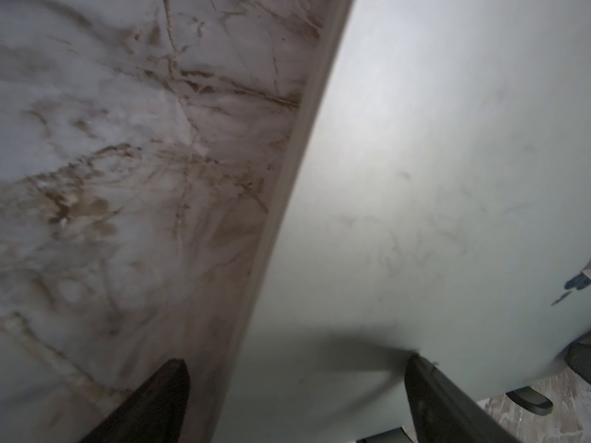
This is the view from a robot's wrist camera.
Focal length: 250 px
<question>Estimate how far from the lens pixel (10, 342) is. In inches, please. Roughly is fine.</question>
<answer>Around 3 in.</answer>
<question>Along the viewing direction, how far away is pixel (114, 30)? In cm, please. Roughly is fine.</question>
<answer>It's roughly 12 cm from the lens.</answer>
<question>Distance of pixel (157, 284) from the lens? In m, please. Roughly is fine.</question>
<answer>Its depth is about 0.10 m.</answer>
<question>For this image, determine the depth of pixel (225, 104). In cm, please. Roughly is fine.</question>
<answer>It's 14 cm away.</answer>
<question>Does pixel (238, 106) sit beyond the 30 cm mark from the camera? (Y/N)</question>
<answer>N</answer>
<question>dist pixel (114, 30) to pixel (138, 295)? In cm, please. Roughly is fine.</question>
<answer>~11 cm</answer>
